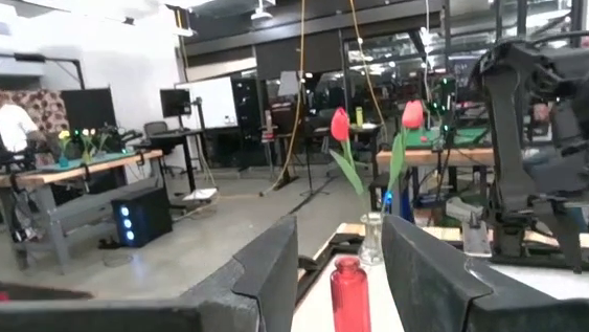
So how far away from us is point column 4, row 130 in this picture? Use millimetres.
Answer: 3103 millimetres
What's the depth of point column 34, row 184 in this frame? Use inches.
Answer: 108.7 inches
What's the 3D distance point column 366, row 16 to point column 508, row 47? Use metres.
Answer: 4.555 metres
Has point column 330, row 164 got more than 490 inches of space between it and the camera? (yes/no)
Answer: no
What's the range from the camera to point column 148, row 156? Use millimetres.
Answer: 3584 millimetres
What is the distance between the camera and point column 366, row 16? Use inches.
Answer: 183.1 inches
